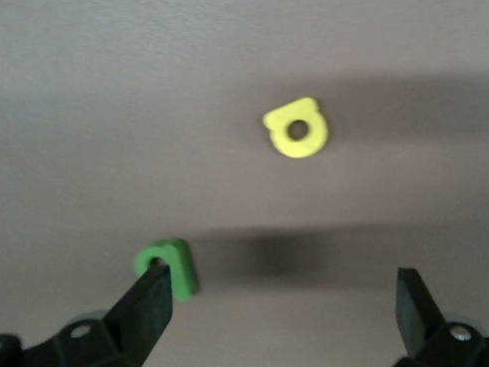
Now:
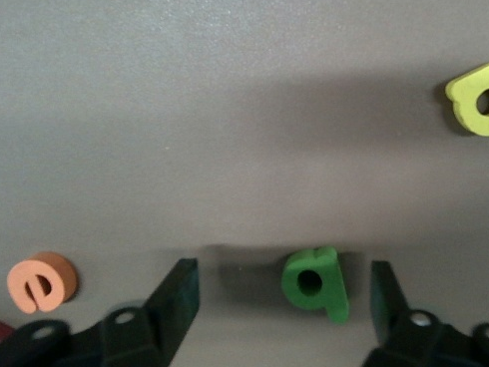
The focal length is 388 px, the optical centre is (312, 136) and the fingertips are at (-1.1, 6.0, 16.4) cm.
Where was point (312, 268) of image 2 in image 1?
[160, 256]
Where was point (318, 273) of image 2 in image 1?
[165, 259]
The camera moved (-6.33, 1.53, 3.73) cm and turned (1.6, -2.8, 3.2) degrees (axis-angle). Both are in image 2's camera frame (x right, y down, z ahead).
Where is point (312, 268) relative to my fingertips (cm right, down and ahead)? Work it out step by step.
In image 1: (160, 256)
Lens distortion: small
With the camera's turn undone = (160, 256) rotated by (-1.6, 2.8, -3.2) degrees = (187, 274)
Shift in x = 187 - 312 = -125 px
Pixels from centre = 187 - 312 = -125 px
Depth = (focal length * move right - pixels from centre * move ahead) / shift = (388 * (-6.33) - (-125) * 3.73) / (-125) = (-2456.04 - (-466.25)) / (-125) = -1989.79 / (-125) = 15.9 cm
Right of the camera = (x - centre x) * depth / focal length = (312 - 312) * 15.9 / 388 = 0.0 cm
Down from the camera = (y - centre y) * depth / focal length = (268 - 136) * 15.9 / 388 = 5.4 cm
Offset = (right, down, depth) - fingertips = (0.0, 5.4, 15.9) - (-1.1, 6.0, 16.4) = (1.1, -0.6, -0.5) cm
Would closing now pinch that exact spot? yes
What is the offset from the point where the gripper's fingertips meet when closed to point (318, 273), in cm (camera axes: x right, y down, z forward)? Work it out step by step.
In image 1: (165, 259)
Lens distortion: small
With the camera's turn undone = (165, 259) rotated by (-1.6, 2.8, -3.2) degrees = (192, 276)
Shift in x = 192 - 318 = -126 px
Pixels from centre = 192 - 312 = -120 px
Depth = (focal length * move right - pixels from centre * move ahead) / shift = (388 * (-6.33) - (-120) * 3.73) / (-126) = (-2456.04 - (-447.6)) / (-126) = -2008.44 / (-126) = 15.9 cm
Right of the camera = (x - centre x) * depth / focal length = (318 - 312) * 15.9 / 388 = 0.2 cm
Down from the camera = (y - centre y) * depth / focal length = (273 - 136) * 15.9 / 388 = 5.6 cm
Offset = (right, down, depth) - fingertips = (0.2, 5.6, 15.9) - (-1.1, 6.0, 16.4) = (1.3, -0.4, -0.5) cm
Would closing now pinch that exact spot? yes
